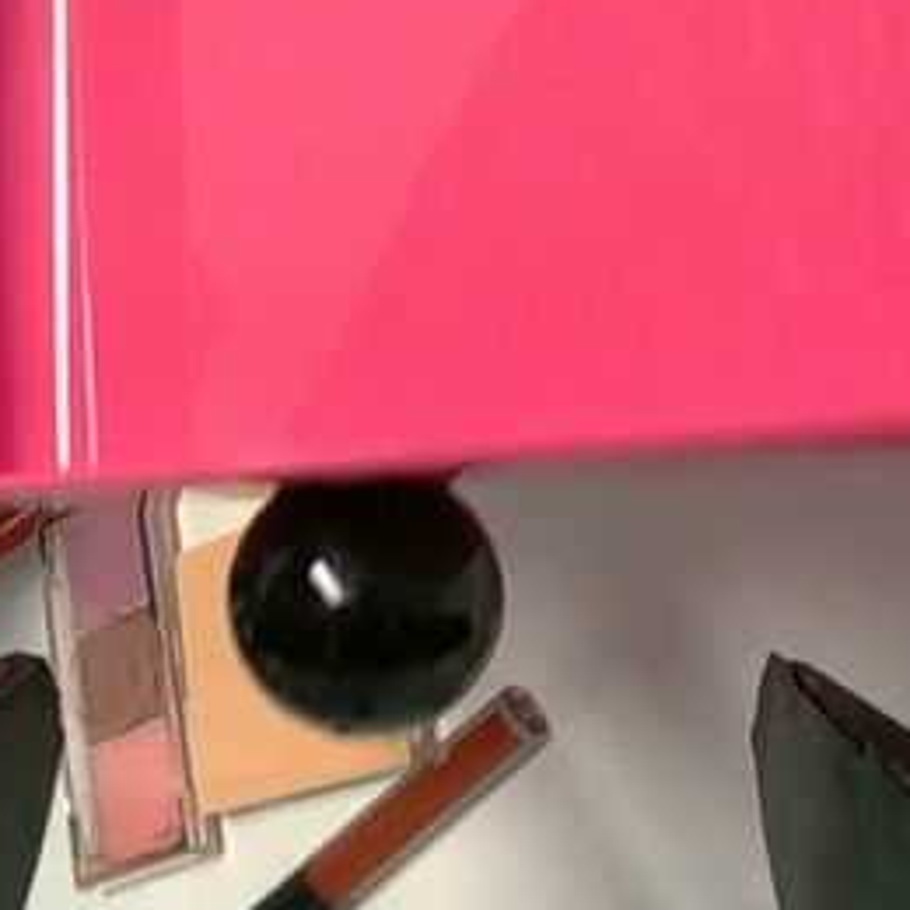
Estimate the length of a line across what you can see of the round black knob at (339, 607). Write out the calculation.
Actual size ~ 3.1 cm
Opposite edges: (229, 607), (502, 607)
Apparent size = 502 - 229 = 273 px
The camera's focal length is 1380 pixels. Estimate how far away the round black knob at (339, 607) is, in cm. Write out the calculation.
Depth = focal length * actual size / apparent size = 1380 * 3.1 / 273 = 15.7 cm
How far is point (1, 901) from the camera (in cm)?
13.2
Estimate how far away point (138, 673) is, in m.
0.362
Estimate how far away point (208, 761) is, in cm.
33.9
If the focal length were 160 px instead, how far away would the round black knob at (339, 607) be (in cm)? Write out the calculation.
Depth = focal length * actual size / apparent size = 160 * 3.1 / 273 = 1.8 cm
